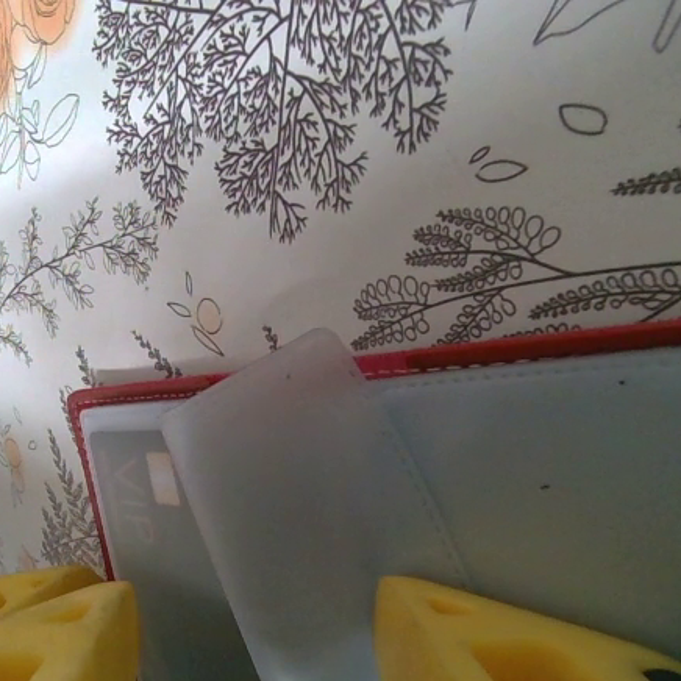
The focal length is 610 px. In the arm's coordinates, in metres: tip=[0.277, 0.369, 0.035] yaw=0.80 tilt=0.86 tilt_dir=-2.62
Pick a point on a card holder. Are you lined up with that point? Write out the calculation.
Card holder: pixel (623, 336)
Going straight down, the gripper lands at: (286, 591)
Error right in the image ≈ 0.040 m
Error up in the image ≈ 0.044 m
Image right, in the arm's axes = (cos(yaw), sin(yaw)) = (cos(0.80), sin(0.80)) = (0.697, 0.717)
Image up, in the arm's axes = (-sin(yaw), cos(yaw)) = (-0.717, 0.697)
Move = error right × image right + error up × image up = 0.040 × (0.697, 0.717) + 0.044 × (-0.717, 0.697) = (-0.004, 0.059) m
Goal = tip + move = (0.277, 0.369) + (-0.004, 0.059) = (0.273, 0.428) m
Length of the move = √((-0.004)² + 0.059²) = 0.059 m
Lined up (within 0.02 m)? 0.059 ≥ 0.02, so no
